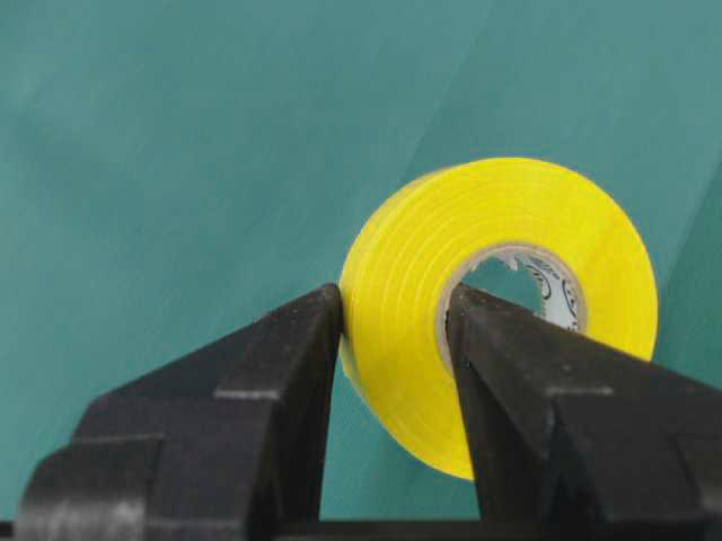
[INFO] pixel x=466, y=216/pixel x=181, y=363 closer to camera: pixel x=181, y=363
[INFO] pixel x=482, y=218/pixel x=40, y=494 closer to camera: pixel x=40, y=494
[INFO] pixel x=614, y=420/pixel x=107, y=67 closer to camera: pixel x=614, y=420
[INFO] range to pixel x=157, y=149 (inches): 8.8
